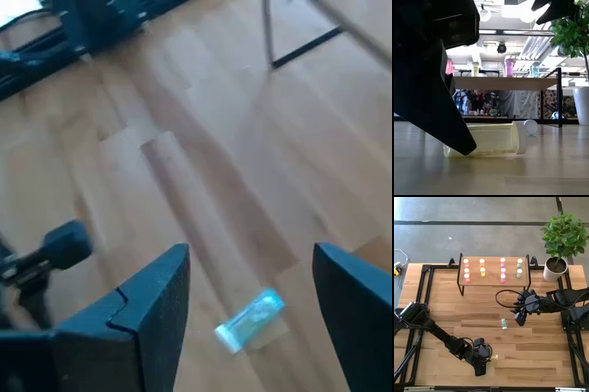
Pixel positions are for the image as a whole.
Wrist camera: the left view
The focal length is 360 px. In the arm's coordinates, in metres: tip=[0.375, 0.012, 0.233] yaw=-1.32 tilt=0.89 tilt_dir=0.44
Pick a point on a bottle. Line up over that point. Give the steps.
Bottle: at (248, 319)
Where the gripper would land: (296, 346)
Gap right in the image ≈ -0.042 m
Gap up in the image ≈ 0.024 m
Image right, in the arm's axes = (cos(yaw), sin(yaw)) = (cos(-1.32), sin(-1.32)) = (0.248, -0.969)
Image up, in the arm's axes = (-sin(yaw), cos(yaw)) = (0.969, 0.248)
Move = gap right * image right + gap up * image up = -0.042 * (0.248, -0.969) + 0.024 * (0.969, 0.248) = (0.013, 0.047) m
Target = tip + move = (0.375, 0.012) + (0.013, 0.047) = (0.388, 0.059) m
Length of the move = sqrt(0.013^2 + 0.047^2) = 0.049 m
Lined up already (within 0.02 m)? 0.049 >= 0.02, so no
